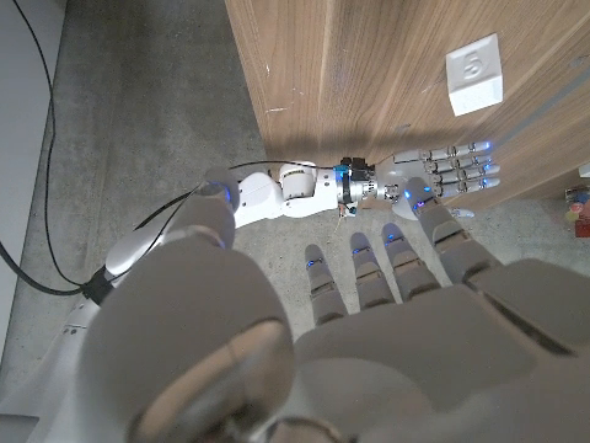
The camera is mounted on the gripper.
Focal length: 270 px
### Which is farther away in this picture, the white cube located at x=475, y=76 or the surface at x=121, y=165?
the surface at x=121, y=165

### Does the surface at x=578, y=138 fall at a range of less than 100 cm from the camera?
yes

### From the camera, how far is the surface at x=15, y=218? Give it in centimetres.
95.1 cm

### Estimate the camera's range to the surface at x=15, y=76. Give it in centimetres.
96.7 cm

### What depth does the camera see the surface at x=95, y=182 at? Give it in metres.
1.033 m

